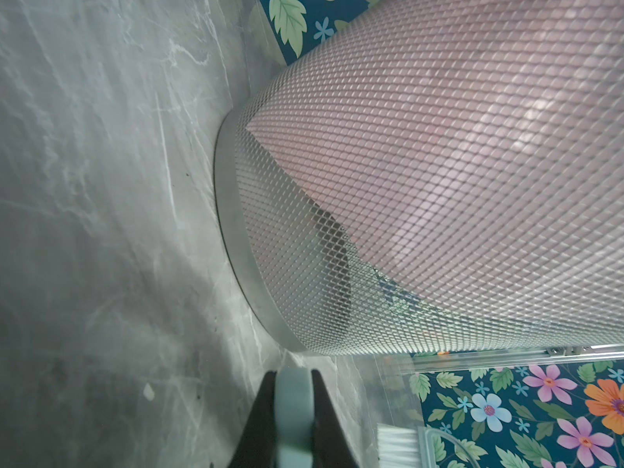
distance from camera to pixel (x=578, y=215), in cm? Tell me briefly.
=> Along the camera's viewing axis, pixel (x=578, y=215) is 9.7 cm out.
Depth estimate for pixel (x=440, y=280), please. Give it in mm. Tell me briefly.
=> From the lens, pixel (x=440, y=280) is about 125 mm away.
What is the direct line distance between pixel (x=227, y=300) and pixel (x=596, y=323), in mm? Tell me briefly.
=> distance from pixel (x=227, y=300) to pixel (x=596, y=323) is roughly 163 mm
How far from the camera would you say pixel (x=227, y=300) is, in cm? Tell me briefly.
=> Looking through the camera, pixel (x=227, y=300) is about 14.3 cm away.
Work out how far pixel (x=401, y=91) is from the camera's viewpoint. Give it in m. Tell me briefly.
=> The distance from the camera to pixel (x=401, y=91) is 0.116 m.
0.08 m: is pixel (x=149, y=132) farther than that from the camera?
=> yes
